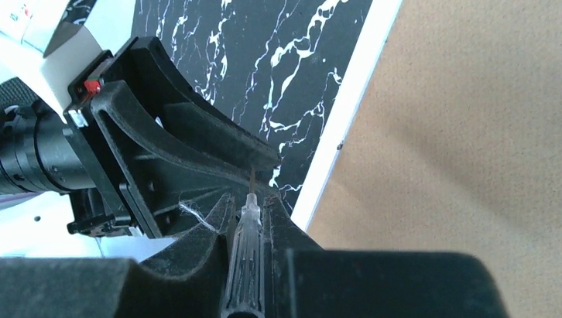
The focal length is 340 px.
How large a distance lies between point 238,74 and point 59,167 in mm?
220

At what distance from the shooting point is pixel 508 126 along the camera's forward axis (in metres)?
0.18

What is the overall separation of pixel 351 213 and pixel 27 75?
0.706 ft

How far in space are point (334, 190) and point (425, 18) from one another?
0.13 meters

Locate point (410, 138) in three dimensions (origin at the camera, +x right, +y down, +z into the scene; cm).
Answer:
(8.2, -1.3, 21.6)

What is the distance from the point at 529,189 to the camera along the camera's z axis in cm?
17.5

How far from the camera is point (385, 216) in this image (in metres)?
0.23

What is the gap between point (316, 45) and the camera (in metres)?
0.28

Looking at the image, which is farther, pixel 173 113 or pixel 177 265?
pixel 173 113

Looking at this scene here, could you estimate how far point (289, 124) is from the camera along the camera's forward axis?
0.32 m

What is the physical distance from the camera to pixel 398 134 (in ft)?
0.73

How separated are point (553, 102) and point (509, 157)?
3.2 centimetres

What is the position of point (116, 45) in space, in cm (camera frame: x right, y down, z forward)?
(-29.4, -20.4, 58.7)

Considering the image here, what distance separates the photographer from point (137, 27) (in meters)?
0.55

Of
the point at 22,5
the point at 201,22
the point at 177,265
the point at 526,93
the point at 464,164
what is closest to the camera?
the point at 177,265

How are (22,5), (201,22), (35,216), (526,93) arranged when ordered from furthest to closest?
(201,22) → (35,216) → (526,93) → (22,5)

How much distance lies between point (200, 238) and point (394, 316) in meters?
0.07

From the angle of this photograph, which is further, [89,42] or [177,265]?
[89,42]

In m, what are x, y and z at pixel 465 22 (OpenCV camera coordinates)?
(0.101, -0.075, 0.186)

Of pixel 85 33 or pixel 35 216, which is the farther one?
pixel 35 216

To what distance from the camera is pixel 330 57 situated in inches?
10.88

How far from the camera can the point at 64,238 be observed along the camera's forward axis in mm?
363
